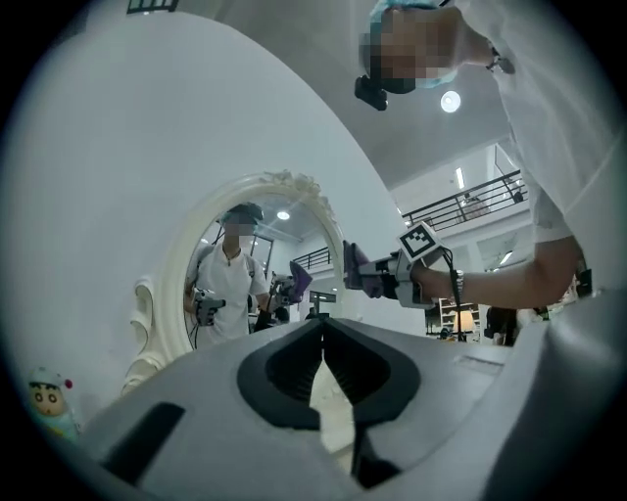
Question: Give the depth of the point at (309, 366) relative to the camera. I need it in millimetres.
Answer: 83

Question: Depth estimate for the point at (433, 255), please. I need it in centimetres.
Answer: 24.4

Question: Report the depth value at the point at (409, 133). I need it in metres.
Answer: 2.771

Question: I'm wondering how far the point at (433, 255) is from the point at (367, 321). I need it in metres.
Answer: 0.408

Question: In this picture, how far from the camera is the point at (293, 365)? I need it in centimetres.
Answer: 7.1

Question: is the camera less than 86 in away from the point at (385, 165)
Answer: no

